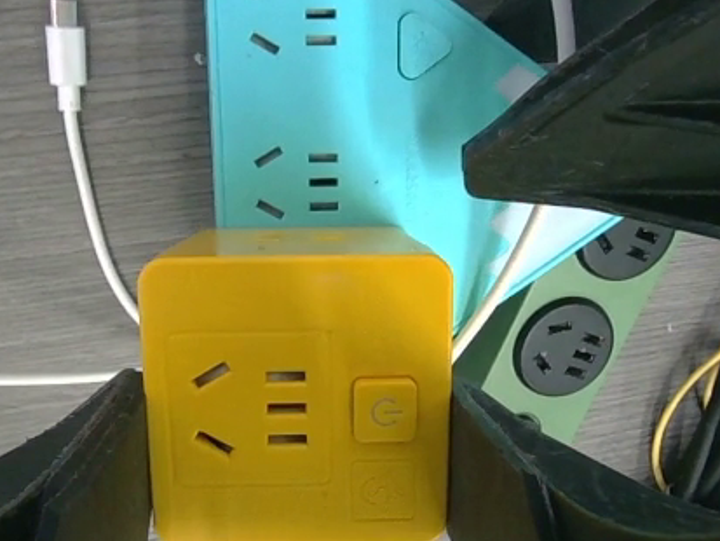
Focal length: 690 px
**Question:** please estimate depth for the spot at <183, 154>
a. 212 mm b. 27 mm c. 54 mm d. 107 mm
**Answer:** a.

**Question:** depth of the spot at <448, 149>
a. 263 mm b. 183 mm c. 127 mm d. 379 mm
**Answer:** b.

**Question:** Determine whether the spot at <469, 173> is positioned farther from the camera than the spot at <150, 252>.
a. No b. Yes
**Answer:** a.

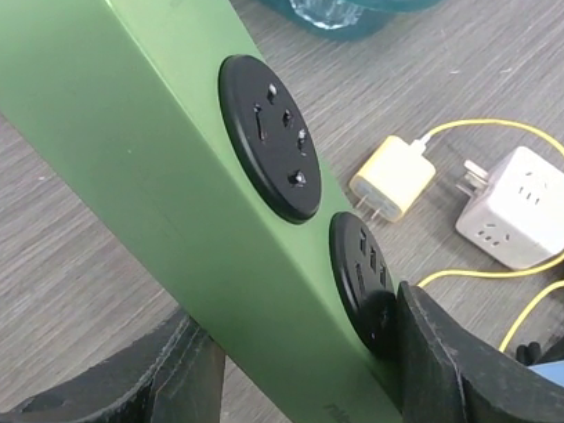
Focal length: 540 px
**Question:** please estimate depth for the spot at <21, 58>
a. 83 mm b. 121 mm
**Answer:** a.

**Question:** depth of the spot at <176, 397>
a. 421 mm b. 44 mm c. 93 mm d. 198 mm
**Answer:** c.

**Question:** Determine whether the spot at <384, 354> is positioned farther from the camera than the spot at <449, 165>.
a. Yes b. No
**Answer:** b.

